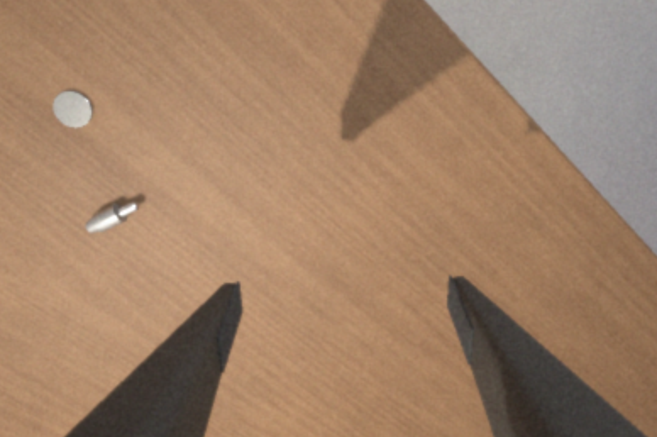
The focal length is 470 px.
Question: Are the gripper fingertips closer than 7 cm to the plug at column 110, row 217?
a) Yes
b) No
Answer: b) No

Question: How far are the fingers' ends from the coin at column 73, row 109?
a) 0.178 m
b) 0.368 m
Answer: a) 0.178 m

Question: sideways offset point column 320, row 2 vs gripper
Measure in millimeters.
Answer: Left 11 mm.

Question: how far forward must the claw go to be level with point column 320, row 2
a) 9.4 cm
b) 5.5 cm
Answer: a) 9.4 cm

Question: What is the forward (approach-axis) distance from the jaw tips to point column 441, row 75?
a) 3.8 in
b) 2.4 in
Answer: a) 3.8 in

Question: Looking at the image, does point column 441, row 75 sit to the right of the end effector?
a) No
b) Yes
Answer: b) Yes

